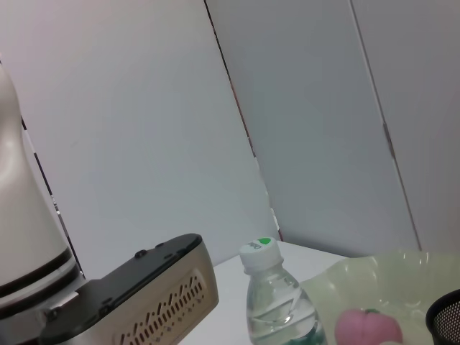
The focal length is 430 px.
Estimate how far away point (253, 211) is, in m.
0.94
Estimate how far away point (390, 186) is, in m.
0.60
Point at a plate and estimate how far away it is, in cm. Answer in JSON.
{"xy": [410, 276], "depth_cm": 53.6}
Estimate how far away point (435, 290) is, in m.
0.51
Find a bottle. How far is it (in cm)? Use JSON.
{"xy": [277, 302], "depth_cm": 34.5}
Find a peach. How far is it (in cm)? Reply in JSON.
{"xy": [366, 327], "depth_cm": 43.2}
